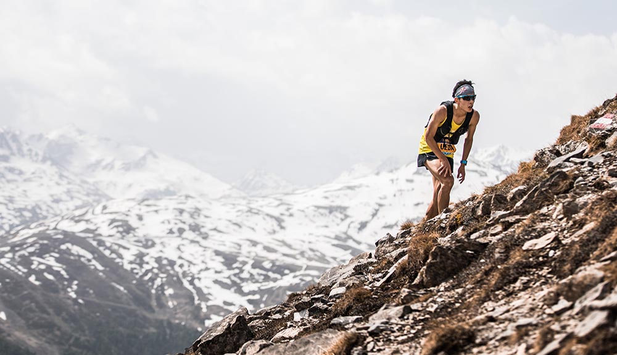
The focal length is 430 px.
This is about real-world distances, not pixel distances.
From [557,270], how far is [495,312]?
53.1 inches

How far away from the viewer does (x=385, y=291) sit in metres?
10.9

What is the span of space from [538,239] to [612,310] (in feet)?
11.0

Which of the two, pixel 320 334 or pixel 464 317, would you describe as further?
pixel 320 334

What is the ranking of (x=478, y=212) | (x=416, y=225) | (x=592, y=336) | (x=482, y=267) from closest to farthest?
1. (x=592, y=336)
2. (x=482, y=267)
3. (x=478, y=212)
4. (x=416, y=225)

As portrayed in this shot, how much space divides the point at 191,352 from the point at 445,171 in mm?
10398

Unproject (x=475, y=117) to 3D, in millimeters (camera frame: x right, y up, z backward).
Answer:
(5309, 1904, -13641)

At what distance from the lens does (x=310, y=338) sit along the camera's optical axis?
9430 mm

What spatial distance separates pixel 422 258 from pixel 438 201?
15.2 ft

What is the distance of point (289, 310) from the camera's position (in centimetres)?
1509

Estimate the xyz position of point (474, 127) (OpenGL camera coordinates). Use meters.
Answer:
(5.32, 1.61, -13.77)

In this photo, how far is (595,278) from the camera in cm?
606

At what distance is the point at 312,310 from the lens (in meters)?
12.8

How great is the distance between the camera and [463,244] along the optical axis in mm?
9750

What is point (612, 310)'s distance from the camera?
5.20 metres

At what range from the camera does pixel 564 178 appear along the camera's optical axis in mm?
10227

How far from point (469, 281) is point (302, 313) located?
635 cm

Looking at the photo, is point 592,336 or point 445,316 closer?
point 592,336

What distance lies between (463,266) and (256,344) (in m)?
5.51

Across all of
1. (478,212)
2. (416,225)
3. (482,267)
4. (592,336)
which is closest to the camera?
(592,336)

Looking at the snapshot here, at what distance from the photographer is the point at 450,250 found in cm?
975

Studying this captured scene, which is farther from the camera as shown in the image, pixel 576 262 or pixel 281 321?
pixel 281 321

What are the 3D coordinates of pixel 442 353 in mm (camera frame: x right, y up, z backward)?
(2023, -2664, -6496)
